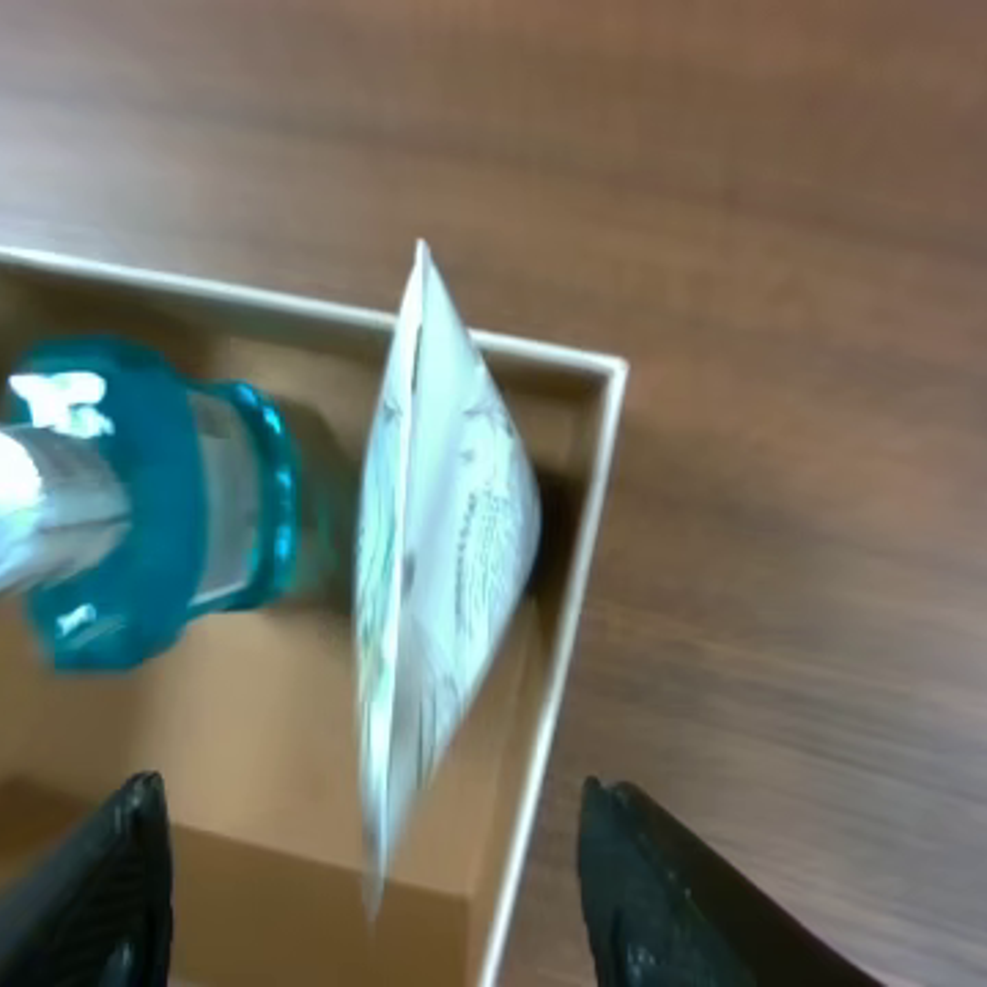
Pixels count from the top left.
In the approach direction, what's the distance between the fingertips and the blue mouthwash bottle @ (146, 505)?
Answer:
3.9 inches
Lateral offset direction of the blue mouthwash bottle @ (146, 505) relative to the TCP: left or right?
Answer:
left
